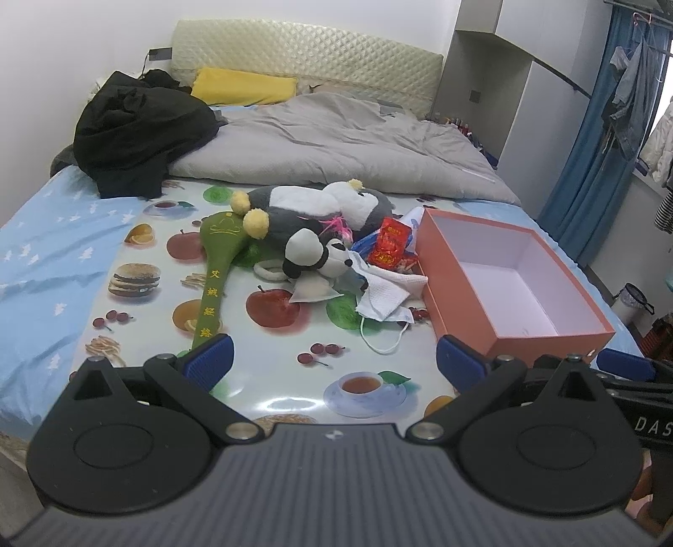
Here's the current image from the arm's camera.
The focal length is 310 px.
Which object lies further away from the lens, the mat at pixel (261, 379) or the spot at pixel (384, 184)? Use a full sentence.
As for the mat at pixel (261, 379) and the spot at pixel (384, 184), the farther away is the spot at pixel (384, 184).
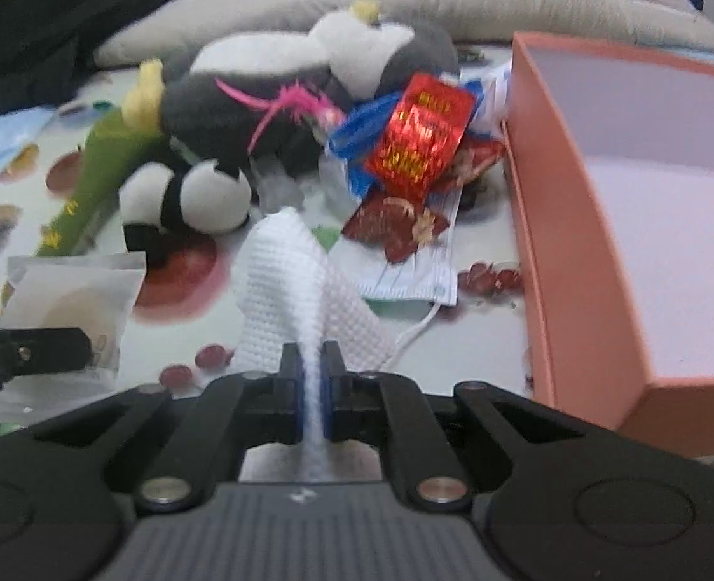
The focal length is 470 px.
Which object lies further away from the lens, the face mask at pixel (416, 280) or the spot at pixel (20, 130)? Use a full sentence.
As for the face mask at pixel (416, 280) and the spot at pixel (20, 130), the farther away is the spot at pixel (20, 130).
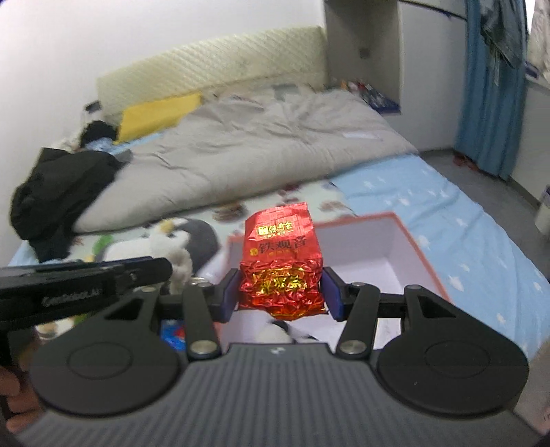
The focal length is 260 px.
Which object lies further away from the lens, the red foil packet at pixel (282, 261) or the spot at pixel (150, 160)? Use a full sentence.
As for the red foil packet at pixel (282, 261) and the spot at pixel (150, 160), the farther away is the spot at pixel (150, 160).
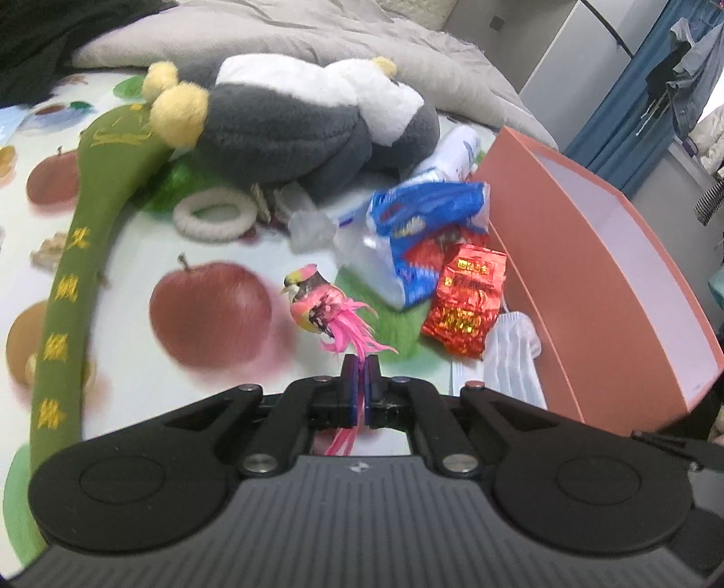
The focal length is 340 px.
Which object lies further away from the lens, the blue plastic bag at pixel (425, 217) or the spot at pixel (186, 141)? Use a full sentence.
As for the blue plastic bag at pixel (425, 217) and the spot at pixel (186, 141), the farther away is the blue plastic bag at pixel (425, 217).
